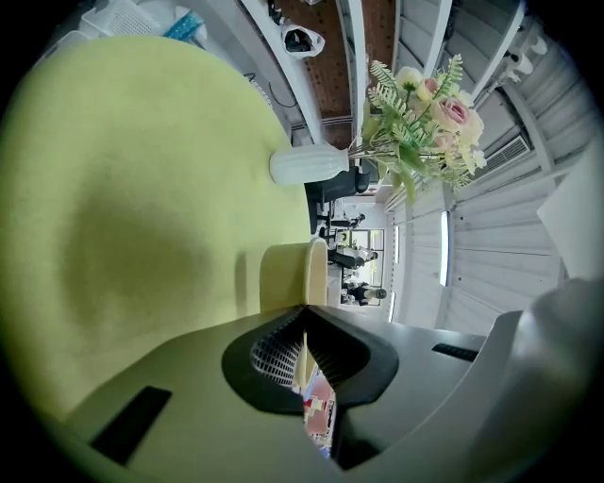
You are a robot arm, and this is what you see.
- Point to a vase, then give the depth in meters. (Use "None" if it's out of view.)
- column 310, row 165, 0.21 m
- As seen in the photo, which lies farther from the camera: the point at column 341, row 264 or the point at column 406, row 211?
- The point at column 406, row 211
- Find any container. Give the pixel, then the depth in meters. (Use "None" if it's out of view.)
- column 293, row 274, 0.12 m
